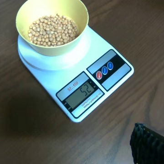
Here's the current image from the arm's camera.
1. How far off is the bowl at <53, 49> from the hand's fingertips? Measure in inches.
6.1 inches
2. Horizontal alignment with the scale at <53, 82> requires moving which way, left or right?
Left
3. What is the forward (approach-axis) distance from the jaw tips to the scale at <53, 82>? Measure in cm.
16.4 centimetres
